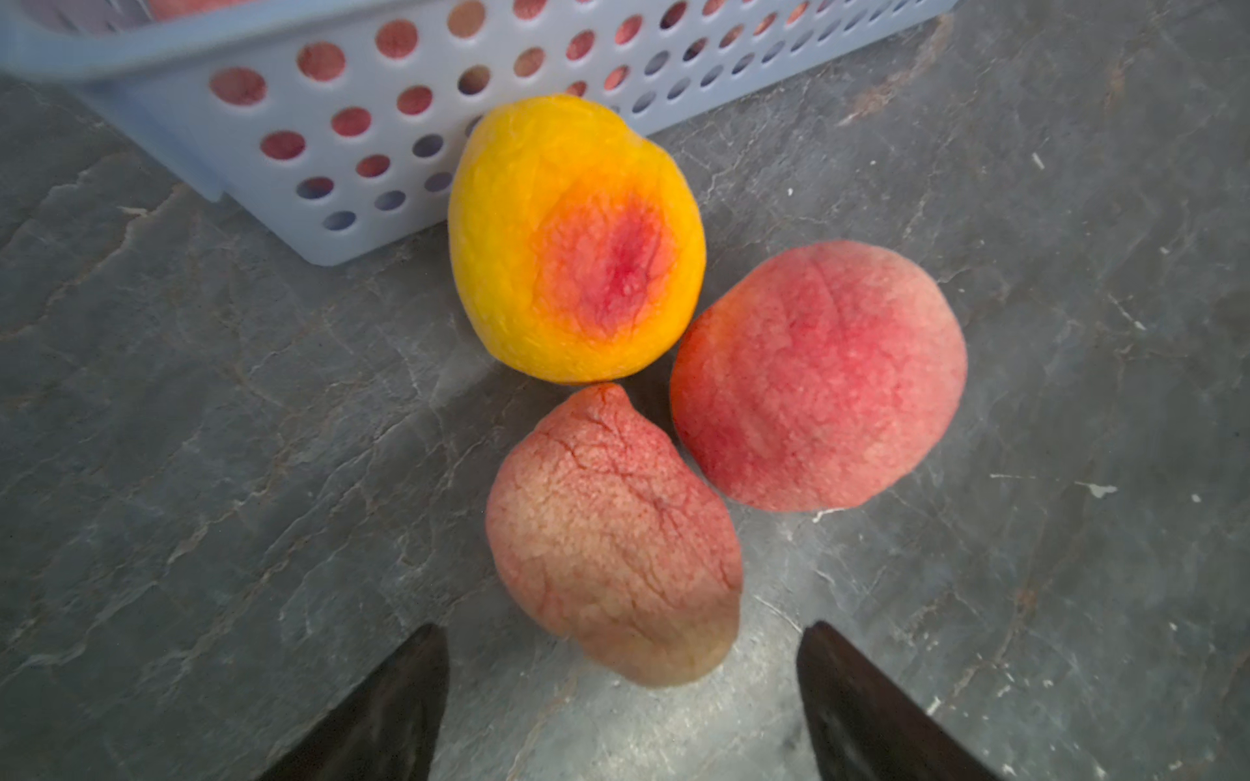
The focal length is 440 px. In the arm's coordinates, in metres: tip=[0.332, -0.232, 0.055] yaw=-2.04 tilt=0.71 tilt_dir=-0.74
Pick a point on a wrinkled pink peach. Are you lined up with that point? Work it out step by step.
Wrinkled pink peach: at (609, 532)
Spot straight below the gripper: (621, 641)
Offset right in the picture: about -0.004 m
Offset up in the picture: about 0.023 m
Picture right, in the arm's axes = (cos(yaw), sin(yaw)) = (cos(-2.04), sin(-2.04)) = (-0.452, -0.892)
Picture up, in the arm's axes = (-sin(yaw), cos(yaw)) = (0.892, -0.452)
Move = offset right * picture right + offset up * picture up = -0.004 * (-0.452, -0.892) + 0.023 * (0.892, -0.452) = (0.022, -0.007) m
Goal = tip + move = (0.332, -0.232) + (0.022, -0.007) = (0.354, -0.239) m
Length of the move = sqrt(0.022^2 + (-0.007)^2) = 0.023 m
Lined up (within 0.02 m)? 0.023 >= 0.02, so no
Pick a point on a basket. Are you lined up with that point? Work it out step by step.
Basket: at (310, 107)
Spot straight below the gripper: (621, 641)
Offset right in the picture: about -0.067 m
Offset up in the picture: about 0.103 m
Picture right, in the arm's axes = (cos(yaw), sin(yaw)) = (cos(-2.04), sin(-2.04)) = (-0.452, -0.892)
Picture up, in the arm's axes = (-sin(yaw), cos(yaw)) = (0.892, -0.452)
Move = offset right * picture right + offset up * picture up = -0.067 * (-0.452, -0.892) + 0.103 * (0.892, -0.452) = (0.122, 0.013) m
Goal = tip + move = (0.332, -0.232) + (0.122, 0.013) = (0.454, -0.219) m
Length of the move = sqrt(0.122^2 + 0.013^2) = 0.123 m
Lined up (within 0.02 m)? 0.123 >= 0.02, so no
